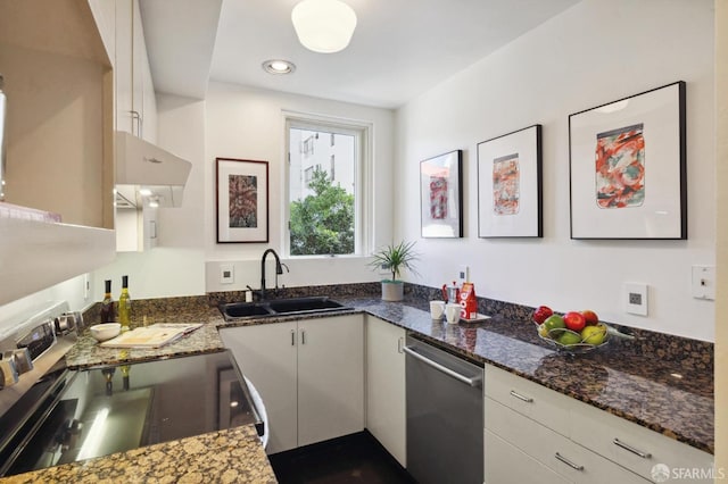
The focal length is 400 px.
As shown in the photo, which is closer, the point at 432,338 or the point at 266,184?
the point at 432,338

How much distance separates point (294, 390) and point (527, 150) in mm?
1844

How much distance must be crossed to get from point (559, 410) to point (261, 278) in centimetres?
201

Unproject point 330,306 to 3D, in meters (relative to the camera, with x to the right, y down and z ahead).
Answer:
(-0.24, 0.46, 2.85)

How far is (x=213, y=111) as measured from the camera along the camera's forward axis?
2.66m

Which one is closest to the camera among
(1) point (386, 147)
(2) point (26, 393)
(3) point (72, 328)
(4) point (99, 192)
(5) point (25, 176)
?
(5) point (25, 176)

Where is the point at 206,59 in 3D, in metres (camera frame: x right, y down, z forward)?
(-0.77, -0.90, 1.96)

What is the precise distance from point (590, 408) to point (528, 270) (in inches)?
39.7

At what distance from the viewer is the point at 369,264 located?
3150 millimetres

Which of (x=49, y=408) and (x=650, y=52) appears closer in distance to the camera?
(x=49, y=408)

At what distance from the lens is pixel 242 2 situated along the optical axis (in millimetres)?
1793

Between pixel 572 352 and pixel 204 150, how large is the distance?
2.31 metres

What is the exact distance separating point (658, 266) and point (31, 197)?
185cm

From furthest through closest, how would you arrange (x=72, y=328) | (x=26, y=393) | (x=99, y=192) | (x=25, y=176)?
(x=72, y=328) > (x=26, y=393) > (x=99, y=192) > (x=25, y=176)

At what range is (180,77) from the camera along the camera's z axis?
7.13 feet

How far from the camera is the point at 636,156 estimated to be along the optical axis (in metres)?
1.56

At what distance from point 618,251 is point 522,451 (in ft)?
2.94

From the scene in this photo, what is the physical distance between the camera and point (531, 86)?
2045mm

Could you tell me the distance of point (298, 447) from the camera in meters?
2.34

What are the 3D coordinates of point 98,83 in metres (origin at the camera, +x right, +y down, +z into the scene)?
(-0.46, -0.28, 0.69)

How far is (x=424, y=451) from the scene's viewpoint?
1.94m

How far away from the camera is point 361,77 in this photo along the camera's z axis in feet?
8.54

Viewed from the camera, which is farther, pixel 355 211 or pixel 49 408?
pixel 355 211
